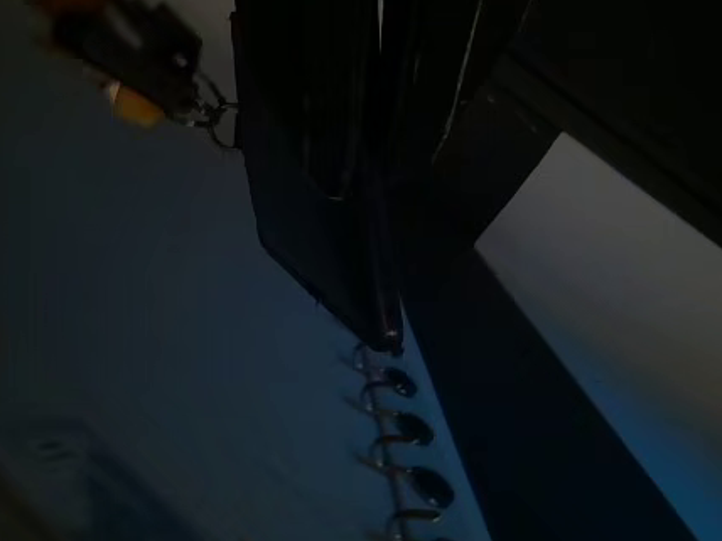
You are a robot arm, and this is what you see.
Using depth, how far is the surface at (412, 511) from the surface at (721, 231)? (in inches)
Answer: 35.7
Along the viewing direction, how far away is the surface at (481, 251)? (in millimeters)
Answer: 995
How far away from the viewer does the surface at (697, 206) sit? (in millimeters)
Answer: 989
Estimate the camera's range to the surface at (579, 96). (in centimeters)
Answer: 93.8
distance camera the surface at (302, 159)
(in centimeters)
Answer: 8.5
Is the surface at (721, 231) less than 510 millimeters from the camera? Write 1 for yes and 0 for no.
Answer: 0
